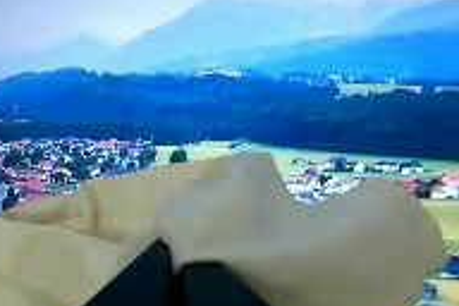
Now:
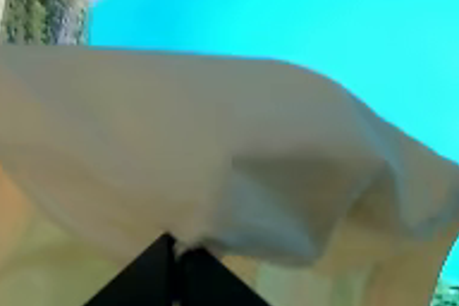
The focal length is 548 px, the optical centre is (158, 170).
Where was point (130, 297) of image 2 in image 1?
on the gripper
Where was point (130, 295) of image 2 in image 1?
on the gripper
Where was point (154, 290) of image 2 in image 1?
on the gripper
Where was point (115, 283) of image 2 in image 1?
on the gripper
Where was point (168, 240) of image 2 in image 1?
on the gripper
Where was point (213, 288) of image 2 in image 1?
on the gripper
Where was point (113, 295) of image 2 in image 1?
on the gripper
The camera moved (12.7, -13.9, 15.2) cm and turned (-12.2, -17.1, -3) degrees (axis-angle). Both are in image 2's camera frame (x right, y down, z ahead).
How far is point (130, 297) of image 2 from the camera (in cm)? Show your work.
In image 1: it moves with the camera, so can't triangulate
Depth ≈ 12.0 cm
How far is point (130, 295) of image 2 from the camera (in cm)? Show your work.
In image 1: it moves with the camera, so can't triangulate
Depth ≈ 12.1 cm
